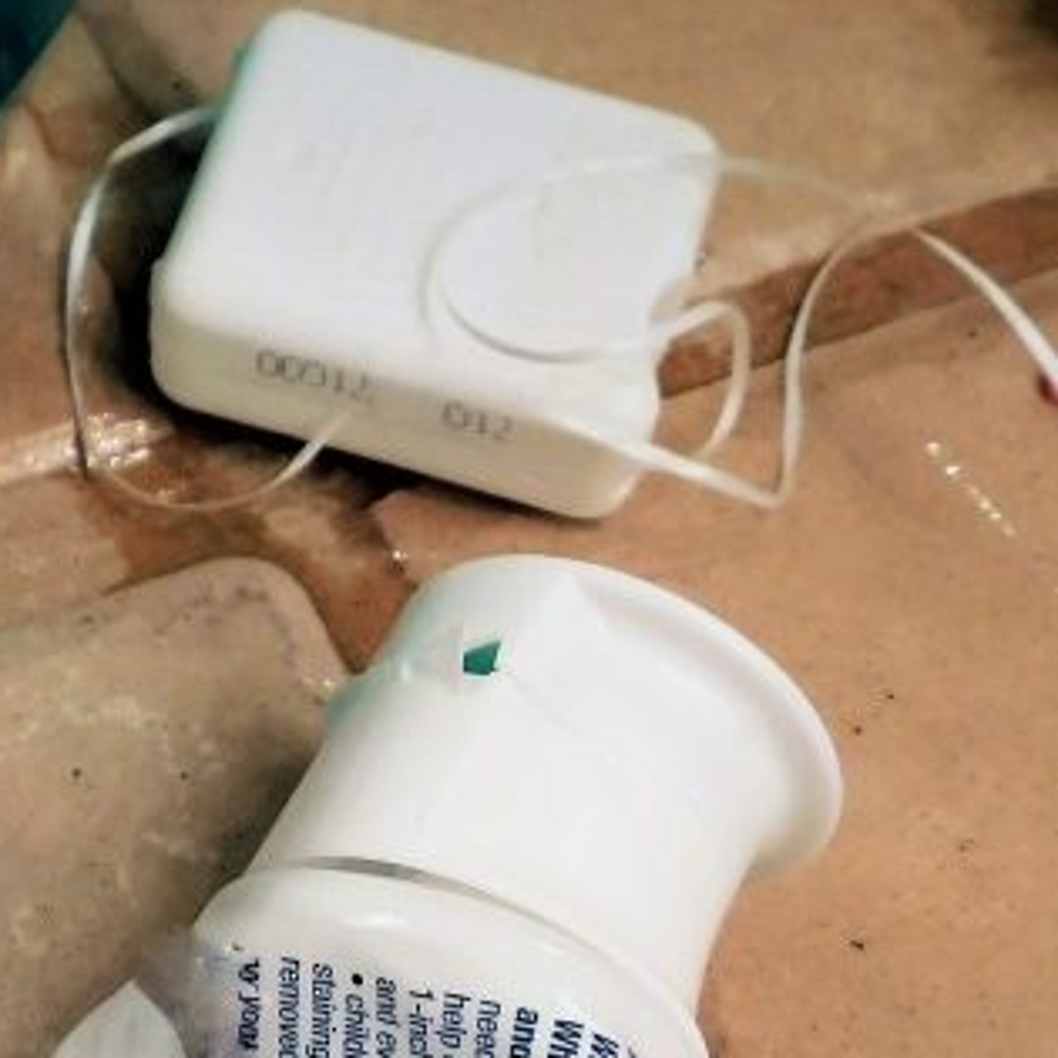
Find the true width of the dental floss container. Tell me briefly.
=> Looks like 3.9 cm.
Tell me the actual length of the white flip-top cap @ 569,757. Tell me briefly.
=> Somewhere around 3.4 cm.
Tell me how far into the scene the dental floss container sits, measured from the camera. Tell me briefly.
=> Maybe 28.6 cm.
